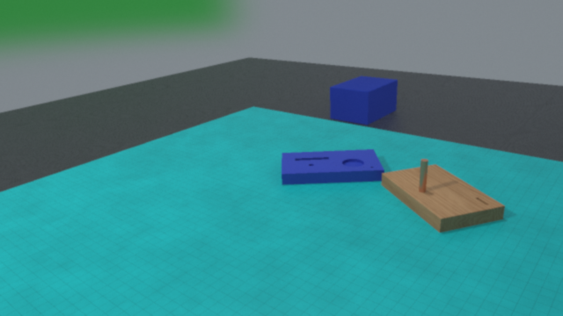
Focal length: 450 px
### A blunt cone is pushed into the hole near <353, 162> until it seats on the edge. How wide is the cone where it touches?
1.4 in

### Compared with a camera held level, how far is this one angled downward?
21°

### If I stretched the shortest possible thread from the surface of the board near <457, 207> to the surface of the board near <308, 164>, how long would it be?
0.5 in

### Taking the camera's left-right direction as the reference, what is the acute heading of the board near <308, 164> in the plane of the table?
0°

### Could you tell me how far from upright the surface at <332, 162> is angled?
89°

